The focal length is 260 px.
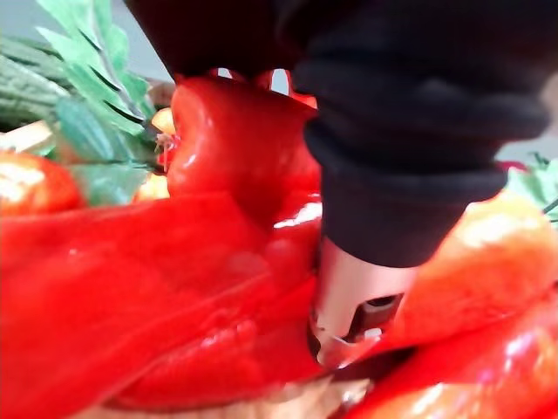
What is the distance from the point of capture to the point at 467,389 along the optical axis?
10.9 centimetres

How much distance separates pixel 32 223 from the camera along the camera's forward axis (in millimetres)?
73

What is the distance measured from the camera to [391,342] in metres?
0.116

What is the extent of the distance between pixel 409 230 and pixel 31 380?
0.110 metres

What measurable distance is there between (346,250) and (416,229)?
0.018 meters

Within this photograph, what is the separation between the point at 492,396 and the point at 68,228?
0.166m

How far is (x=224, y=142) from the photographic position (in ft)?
0.282

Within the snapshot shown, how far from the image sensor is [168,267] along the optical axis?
0.086m

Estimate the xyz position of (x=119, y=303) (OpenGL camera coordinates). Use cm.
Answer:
(-5.1, -2.6, -8.1)

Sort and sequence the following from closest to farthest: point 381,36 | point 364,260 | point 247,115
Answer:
point 381,36
point 364,260
point 247,115

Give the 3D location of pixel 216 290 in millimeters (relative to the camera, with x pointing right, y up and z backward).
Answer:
(-24, -25, -91)

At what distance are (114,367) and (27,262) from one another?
43 millimetres

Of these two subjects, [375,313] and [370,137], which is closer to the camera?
[370,137]

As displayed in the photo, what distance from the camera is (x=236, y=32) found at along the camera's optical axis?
7.4 centimetres

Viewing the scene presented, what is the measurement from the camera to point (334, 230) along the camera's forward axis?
0.071 m

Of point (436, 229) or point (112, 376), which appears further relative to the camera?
point (112, 376)

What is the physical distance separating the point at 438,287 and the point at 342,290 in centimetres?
5.7

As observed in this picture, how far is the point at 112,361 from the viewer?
86mm

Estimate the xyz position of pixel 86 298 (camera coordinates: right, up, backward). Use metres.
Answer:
(-0.058, -0.023, -0.077)

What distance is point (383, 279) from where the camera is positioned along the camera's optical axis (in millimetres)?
72

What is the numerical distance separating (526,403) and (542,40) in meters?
0.139

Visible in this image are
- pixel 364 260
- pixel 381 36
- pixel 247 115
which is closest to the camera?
pixel 381 36

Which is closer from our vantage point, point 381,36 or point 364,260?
point 381,36
